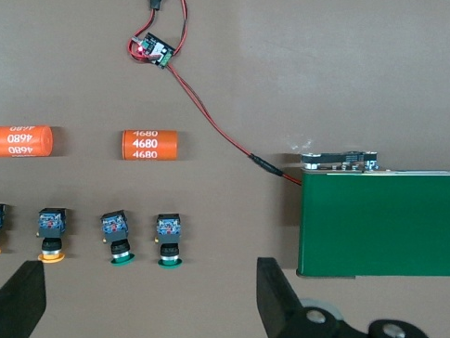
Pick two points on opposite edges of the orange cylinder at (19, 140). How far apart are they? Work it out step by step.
Real size ~ 4.3 cm
Edges: (19, 126), (19, 156)
Apparent size = 156 - 126 = 30 px
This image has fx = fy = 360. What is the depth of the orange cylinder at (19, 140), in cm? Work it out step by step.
Depth = focal length * real size / apparent size = 360 * 4.3 / 30 = 51.6 cm
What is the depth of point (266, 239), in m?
0.579
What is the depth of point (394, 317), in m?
0.592
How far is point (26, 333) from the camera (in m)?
0.132
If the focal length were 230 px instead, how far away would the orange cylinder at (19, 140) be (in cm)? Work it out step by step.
Depth = focal length * real size / apparent size = 230 * 4.3 / 30 = 33.0 cm
